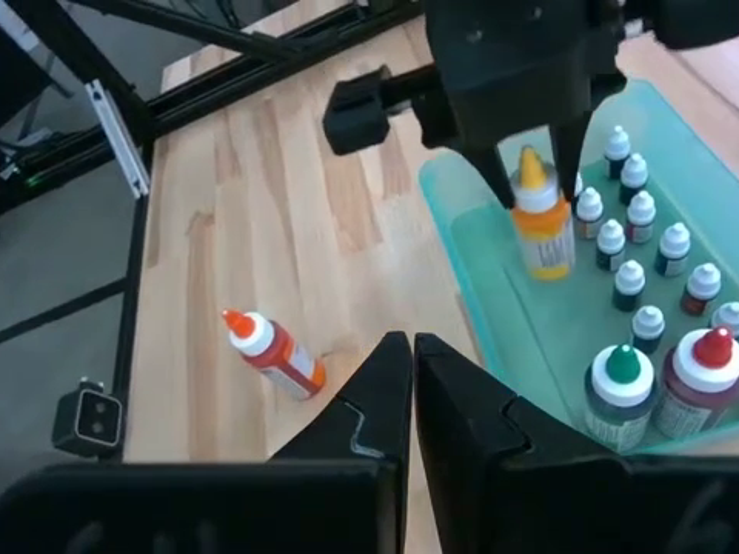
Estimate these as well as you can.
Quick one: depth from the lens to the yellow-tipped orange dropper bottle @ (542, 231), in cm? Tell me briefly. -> It's 29.6 centimeters away.
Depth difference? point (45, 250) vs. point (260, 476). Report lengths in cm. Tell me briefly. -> It's 220.0 centimeters deeper.
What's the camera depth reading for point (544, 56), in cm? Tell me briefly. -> The depth is 16.1 centimeters.
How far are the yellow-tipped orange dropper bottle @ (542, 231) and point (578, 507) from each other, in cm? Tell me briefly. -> Estimated: 27.1 centimeters.
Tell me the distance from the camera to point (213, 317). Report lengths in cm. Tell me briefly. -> Depth: 48.9 centimeters.
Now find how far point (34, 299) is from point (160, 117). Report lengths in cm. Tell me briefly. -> The distance is about 177.9 centimeters.
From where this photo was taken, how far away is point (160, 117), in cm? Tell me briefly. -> 70.0 centimeters.
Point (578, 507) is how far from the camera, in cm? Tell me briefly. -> 4.3 centimeters or so.
